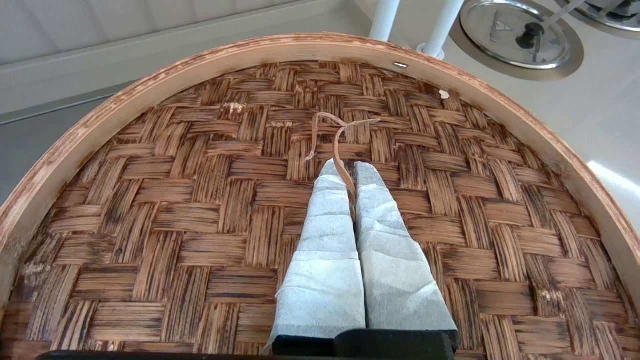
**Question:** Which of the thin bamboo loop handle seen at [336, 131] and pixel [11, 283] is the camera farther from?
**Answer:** The thin bamboo loop handle seen at [336, 131]

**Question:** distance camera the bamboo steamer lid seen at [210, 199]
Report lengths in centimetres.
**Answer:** About 16.0 cm

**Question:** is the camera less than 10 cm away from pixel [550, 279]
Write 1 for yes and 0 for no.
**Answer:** 0

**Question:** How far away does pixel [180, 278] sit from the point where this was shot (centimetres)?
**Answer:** About 13.9 cm

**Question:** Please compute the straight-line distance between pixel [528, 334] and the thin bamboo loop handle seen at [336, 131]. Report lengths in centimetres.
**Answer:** About 13.5 cm

